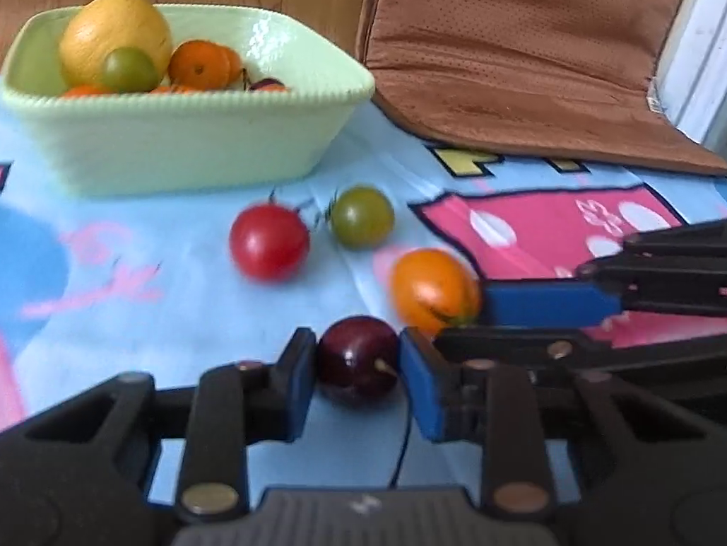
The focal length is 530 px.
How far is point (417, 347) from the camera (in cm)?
13.6
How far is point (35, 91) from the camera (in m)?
0.216
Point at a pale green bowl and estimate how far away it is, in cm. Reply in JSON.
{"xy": [138, 142], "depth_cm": 19.1}
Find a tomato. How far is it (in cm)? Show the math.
Position in the image: (267, 234)
Endpoints: (232, 227), (305, 258)
Span in the image = √((305 − 232)² + (258 − 227)²) = 79 px
Actual span ≈ 2.8 cm
Distance = focal length × actual span / span in the image = 530 × 2.8 / 79 = 18.8 cm
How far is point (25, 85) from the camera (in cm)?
20.6
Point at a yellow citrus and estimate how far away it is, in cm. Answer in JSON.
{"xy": [118, 20], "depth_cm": 23.3}
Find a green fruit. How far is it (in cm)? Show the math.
Position in the image: (361, 215)
Endpoints: (338, 241), (383, 195)
Span in the image = √((383 − 338)² + (241 − 195)²) = 64 px
Actual span ≈ 2.6 cm
Distance = focal length × actual span / span in the image = 530 × 2.6 / 64 = 21.5 cm
